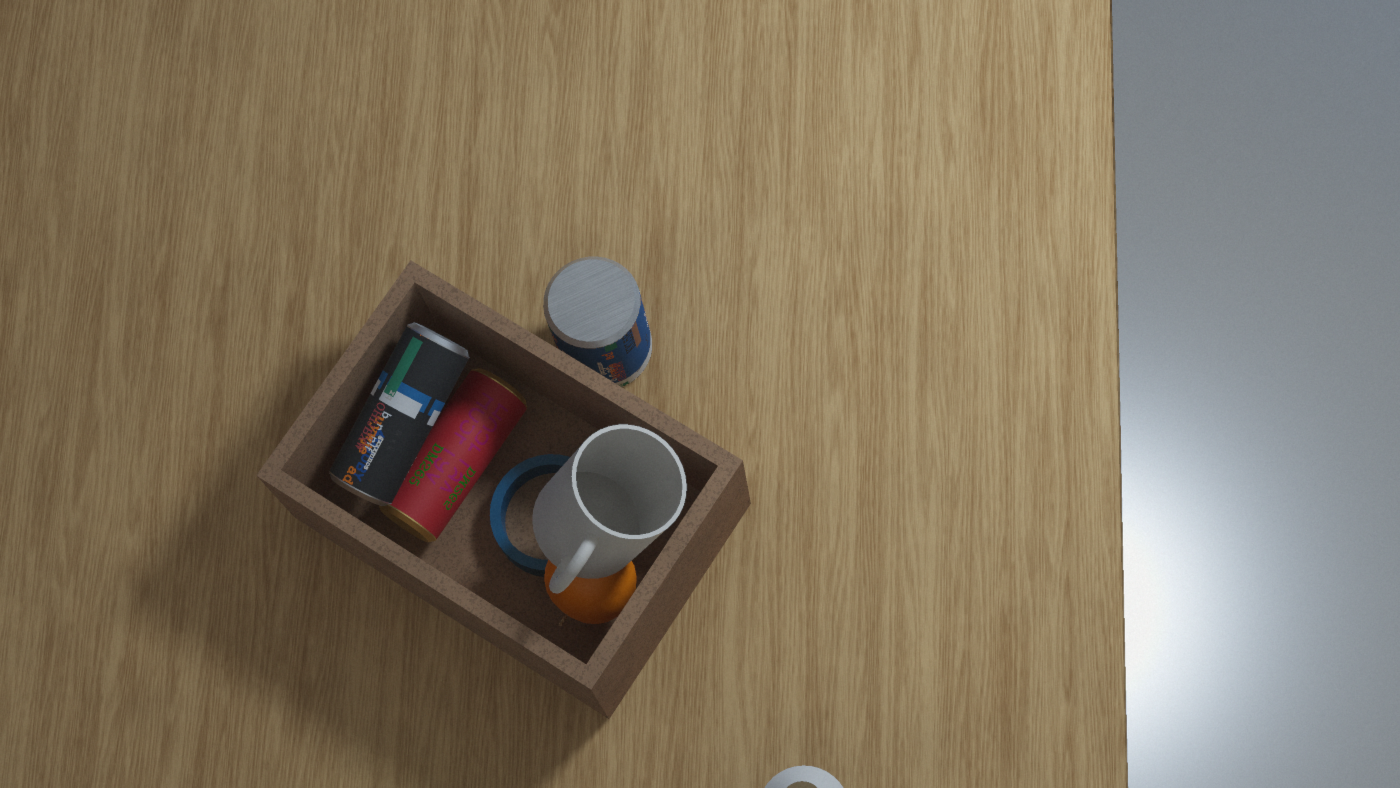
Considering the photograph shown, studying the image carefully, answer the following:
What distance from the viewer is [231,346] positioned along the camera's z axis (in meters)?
1.889

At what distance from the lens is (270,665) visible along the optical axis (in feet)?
5.923

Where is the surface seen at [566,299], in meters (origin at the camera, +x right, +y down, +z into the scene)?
(-0.101, -0.071, 1.764)

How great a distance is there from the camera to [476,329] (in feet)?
5.853

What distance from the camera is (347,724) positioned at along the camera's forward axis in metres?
1.787

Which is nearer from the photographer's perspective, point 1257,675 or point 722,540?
point 722,540

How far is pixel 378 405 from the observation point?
1.749 metres

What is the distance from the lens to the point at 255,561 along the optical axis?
1.832m

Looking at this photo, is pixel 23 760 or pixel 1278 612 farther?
pixel 1278 612

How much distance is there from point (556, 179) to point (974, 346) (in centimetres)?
36.9

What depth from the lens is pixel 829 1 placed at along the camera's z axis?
1.948 m

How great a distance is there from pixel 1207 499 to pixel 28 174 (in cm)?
122.5

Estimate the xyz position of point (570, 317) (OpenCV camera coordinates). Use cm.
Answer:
(-9.8, -5.8, 175.9)

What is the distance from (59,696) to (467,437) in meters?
0.376

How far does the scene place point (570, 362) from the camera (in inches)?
68.40

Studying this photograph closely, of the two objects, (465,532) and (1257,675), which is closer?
(465,532)

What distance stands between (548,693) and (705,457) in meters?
0.231
